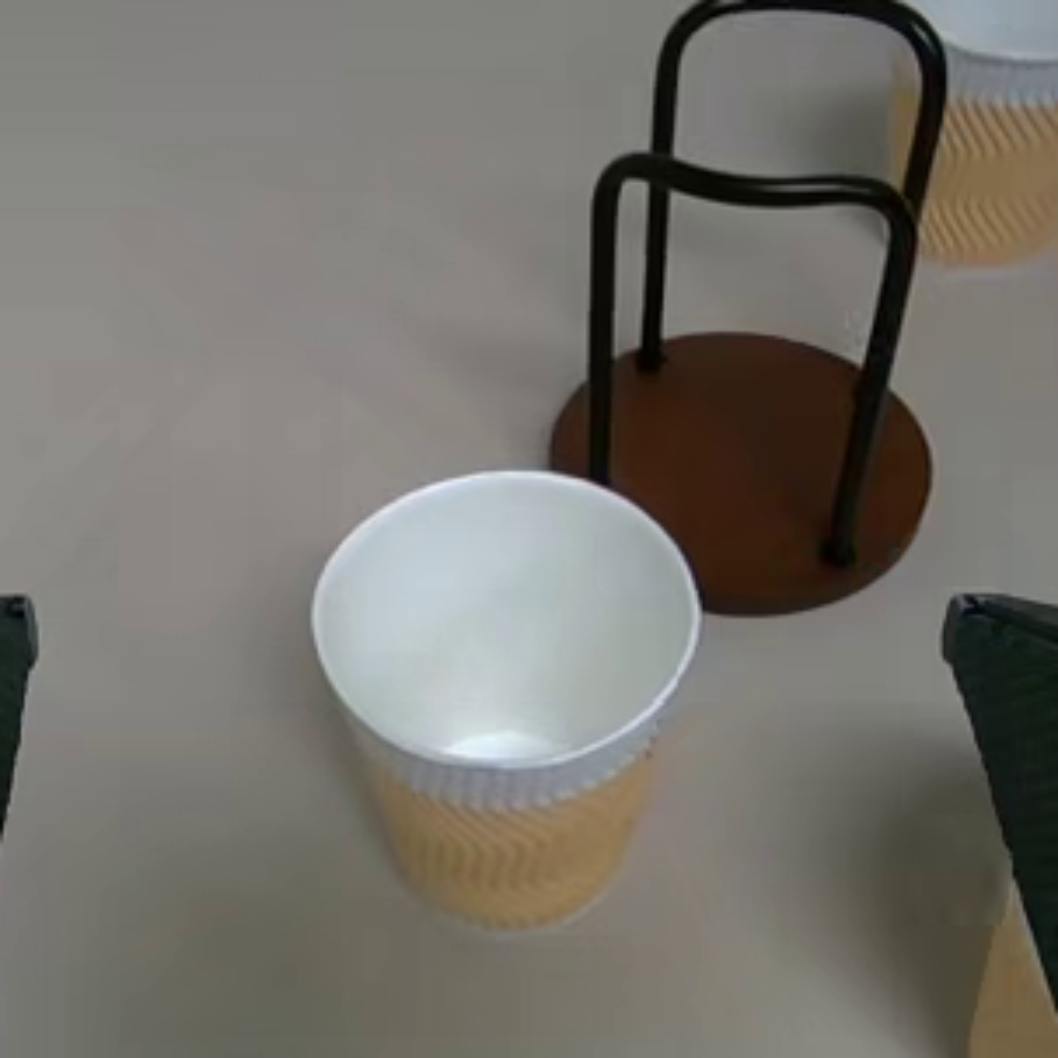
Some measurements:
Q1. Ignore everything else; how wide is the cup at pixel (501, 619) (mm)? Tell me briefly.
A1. I'd say 66 mm.

